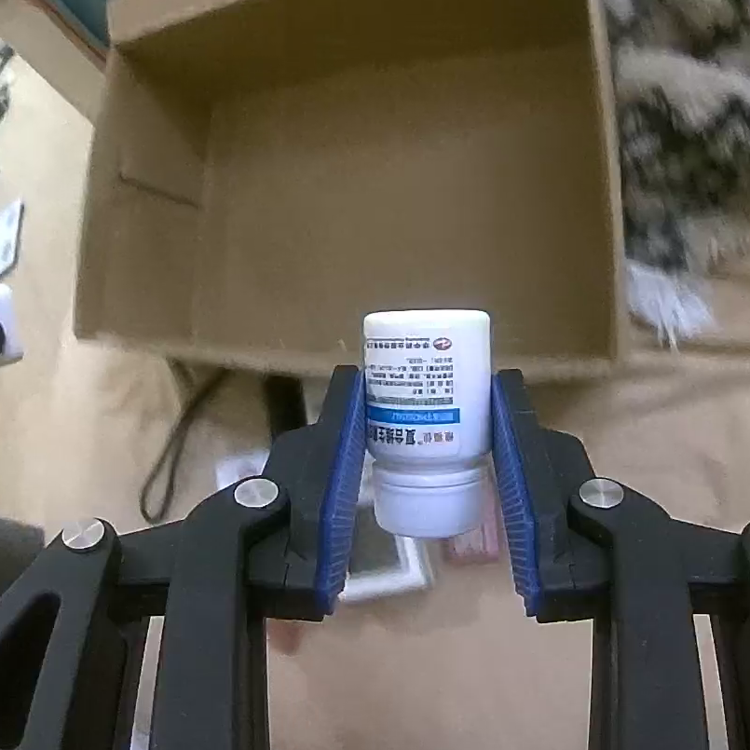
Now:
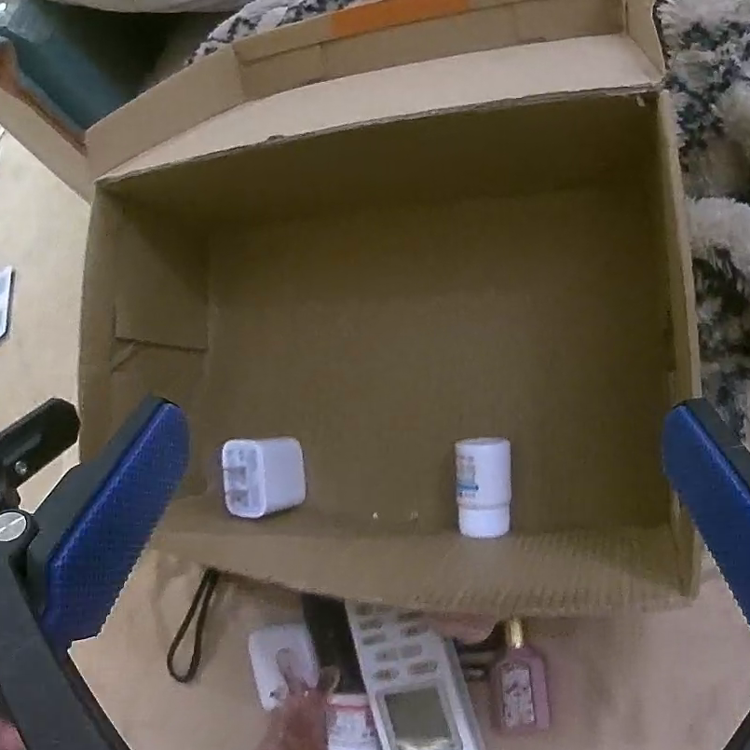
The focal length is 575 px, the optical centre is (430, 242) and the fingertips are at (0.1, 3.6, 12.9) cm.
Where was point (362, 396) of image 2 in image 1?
[340, 235]
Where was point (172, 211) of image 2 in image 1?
[179, 77]
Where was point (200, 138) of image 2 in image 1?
[207, 7]
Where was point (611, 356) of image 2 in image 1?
[561, 191]
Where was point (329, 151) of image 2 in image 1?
[313, 0]
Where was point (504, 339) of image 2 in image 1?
[467, 179]
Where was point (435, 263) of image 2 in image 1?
[409, 115]
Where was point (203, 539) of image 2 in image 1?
[182, 351]
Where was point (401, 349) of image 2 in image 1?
[376, 192]
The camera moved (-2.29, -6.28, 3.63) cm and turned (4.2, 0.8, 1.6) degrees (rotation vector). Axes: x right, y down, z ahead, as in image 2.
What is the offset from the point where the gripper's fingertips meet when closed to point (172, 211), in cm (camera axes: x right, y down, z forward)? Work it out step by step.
In image 1: (179, 77)
Lens distortion: too large to triangulate
Depth by eye ≈ 31.6 cm
Right of the camera ≈ -15.3 cm
Down from the camera ≈ -1.8 cm
From the fingertips = (right, down, depth) - fingertips = (-15.3, -1.8, 31.6) - (0.1, 3.6, 12.9) = (-15.4, -5.4, 18.7) cm
Between the fingers? no
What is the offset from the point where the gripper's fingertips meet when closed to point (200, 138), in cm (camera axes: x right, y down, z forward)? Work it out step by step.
In image 1: (207, 7)
Lens distortion: too large to triangulate
Depth by eye ≈ 29.2 cm
Right of the camera ≈ -12.5 cm
Down from the camera ≈ -5.7 cm
From the fingertips = (right, down, depth) - fingertips = (-12.5, -5.7, 29.2) - (0.1, 3.6, 12.9) = (-12.6, -9.3, 16.3) cm
Between the fingers? no
